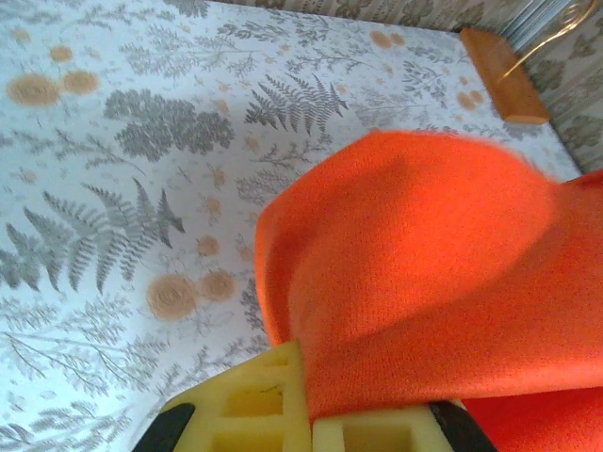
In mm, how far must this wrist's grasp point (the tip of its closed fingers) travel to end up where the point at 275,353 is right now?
15

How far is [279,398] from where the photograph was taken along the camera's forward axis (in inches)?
2.84

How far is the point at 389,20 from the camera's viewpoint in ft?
2.12

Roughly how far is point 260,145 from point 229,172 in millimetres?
55

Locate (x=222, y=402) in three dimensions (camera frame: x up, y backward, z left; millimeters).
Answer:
(-31, -64, 14)

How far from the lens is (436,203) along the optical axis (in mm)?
96

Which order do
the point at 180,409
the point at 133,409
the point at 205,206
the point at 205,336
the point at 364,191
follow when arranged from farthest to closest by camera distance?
the point at 205,206 → the point at 205,336 → the point at 133,409 → the point at 364,191 → the point at 180,409

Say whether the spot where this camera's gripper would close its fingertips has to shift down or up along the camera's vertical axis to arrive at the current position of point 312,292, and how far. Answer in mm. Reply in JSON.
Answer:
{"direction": "up", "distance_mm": 19}

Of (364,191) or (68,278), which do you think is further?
(68,278)

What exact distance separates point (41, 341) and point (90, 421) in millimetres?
69

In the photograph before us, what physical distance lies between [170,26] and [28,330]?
0.37 metres

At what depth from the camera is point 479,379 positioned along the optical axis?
0.215ft

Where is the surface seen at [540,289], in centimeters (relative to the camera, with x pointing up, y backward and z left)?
(-1.4, -8.3, -5.4)

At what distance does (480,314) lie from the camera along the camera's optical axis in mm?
77

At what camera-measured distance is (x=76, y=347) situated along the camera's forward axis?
276 millimetres

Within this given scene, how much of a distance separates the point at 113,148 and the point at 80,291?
5.55 inches

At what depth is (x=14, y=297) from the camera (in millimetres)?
274

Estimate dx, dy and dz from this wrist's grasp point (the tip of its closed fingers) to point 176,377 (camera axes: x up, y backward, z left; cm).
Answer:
(-8.7, -20.0, 10.5)

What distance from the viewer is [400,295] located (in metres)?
0.08

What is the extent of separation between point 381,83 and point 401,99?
40 millimetres

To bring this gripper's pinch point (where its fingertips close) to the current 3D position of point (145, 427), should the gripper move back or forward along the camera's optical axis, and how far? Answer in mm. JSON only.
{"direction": "forward", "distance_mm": 179}

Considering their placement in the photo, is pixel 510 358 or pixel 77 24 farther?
pixel 77 24

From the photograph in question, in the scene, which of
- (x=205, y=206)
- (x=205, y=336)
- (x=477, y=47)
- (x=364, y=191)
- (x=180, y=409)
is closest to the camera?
(x=180, y=409)

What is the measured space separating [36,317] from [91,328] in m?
0.04

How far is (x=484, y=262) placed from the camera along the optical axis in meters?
0.09

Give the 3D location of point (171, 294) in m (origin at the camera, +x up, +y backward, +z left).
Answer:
(-0.059, -0.318, 0.116)

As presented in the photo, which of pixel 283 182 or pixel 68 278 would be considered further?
pixel 283 182
